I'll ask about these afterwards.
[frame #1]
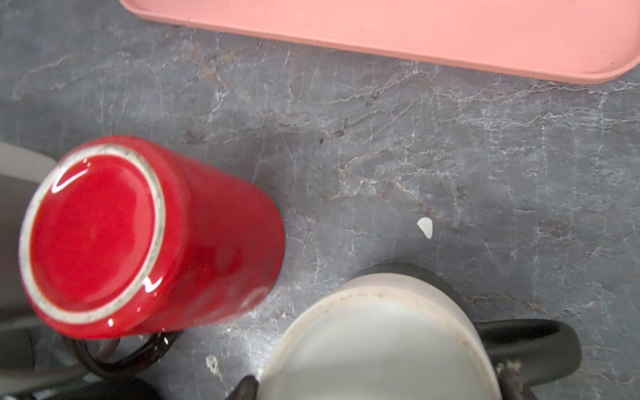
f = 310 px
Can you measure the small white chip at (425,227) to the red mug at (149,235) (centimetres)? about 13.8 cm
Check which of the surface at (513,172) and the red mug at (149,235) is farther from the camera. the surface at (513,172)
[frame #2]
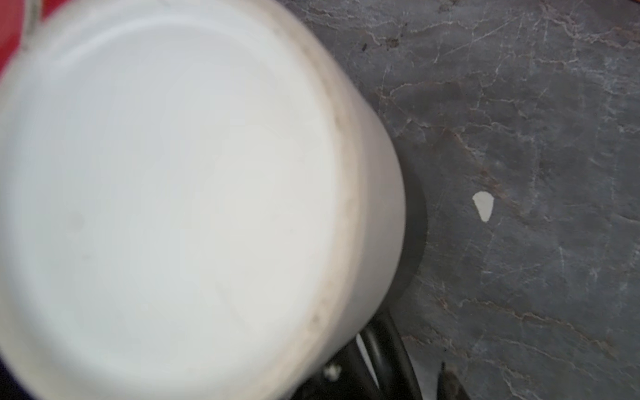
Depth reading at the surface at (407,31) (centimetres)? about 14.6 cm
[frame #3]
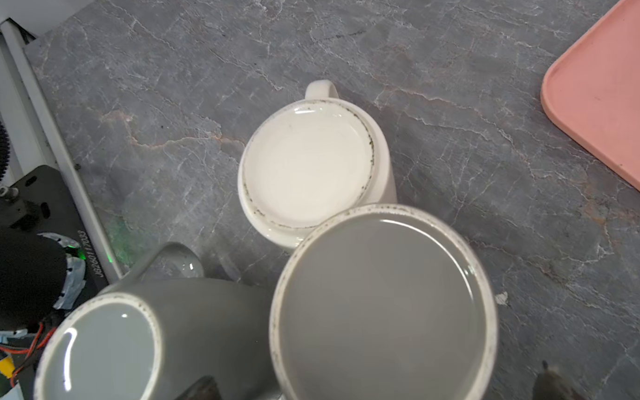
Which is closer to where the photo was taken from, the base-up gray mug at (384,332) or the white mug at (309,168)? the base-up gray mug
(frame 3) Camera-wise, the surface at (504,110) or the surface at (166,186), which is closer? the surface at (504,110)
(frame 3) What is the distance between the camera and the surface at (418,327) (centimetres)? about 9.6 cm
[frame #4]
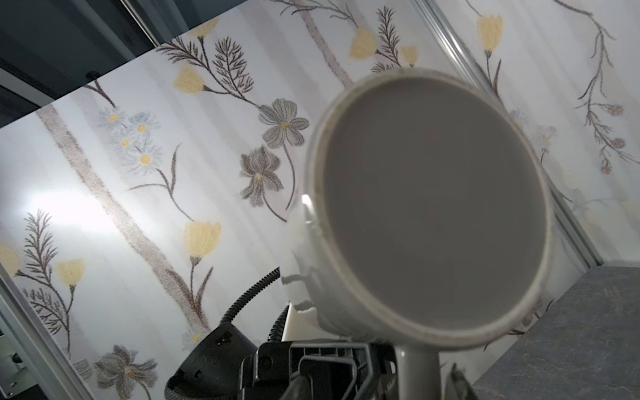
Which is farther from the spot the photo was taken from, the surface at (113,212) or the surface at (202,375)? the surface at (113,212)
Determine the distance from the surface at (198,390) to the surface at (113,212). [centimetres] about 55.8 cm
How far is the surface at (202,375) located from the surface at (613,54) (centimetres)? about 70.6 cm
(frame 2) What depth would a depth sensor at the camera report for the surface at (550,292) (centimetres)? about 11.7 cm
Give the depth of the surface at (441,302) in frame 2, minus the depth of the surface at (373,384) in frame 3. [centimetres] 3.5 cm
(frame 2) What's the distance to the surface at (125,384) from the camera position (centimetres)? about 5.5 cm
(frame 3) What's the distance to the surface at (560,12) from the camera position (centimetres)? about 24.4 cm
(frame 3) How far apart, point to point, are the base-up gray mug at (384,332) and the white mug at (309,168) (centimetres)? about 8.9 cm
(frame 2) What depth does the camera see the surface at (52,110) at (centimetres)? about 6.2 cm
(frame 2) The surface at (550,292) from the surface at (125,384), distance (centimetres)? about 14.1 cm
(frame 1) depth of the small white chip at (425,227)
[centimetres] about 18.3 cm
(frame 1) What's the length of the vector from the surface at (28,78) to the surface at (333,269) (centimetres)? about 31.0 cm
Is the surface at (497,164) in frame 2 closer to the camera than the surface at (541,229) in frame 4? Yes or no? no
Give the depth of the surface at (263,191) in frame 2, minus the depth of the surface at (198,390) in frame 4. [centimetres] -19.7 cm
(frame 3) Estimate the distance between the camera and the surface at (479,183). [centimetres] about 21.6 cm
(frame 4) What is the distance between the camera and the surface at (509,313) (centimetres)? about 7.1 cm
